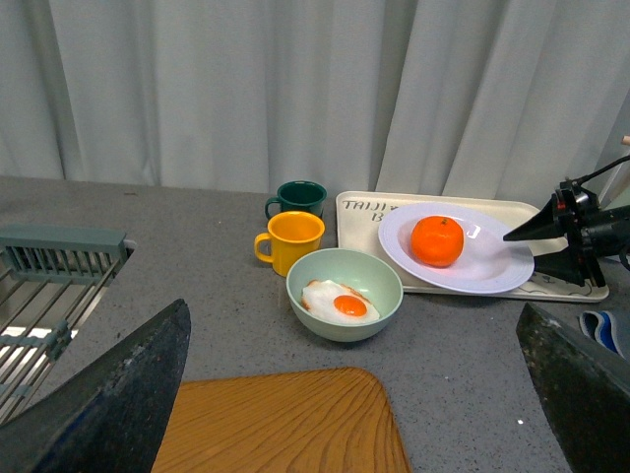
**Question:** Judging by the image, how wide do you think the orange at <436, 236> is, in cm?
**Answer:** Something like 7.1 centimetres.

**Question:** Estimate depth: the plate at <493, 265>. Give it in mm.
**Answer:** Roughly 581 millimetres.

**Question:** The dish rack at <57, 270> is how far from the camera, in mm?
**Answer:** It's roughly 618 millimetres from the lens.

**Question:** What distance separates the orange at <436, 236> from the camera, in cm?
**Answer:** Somewhere near 54.6 centimetres.

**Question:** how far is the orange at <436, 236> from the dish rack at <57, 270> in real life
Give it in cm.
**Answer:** Approximately 58.4 centimetres.

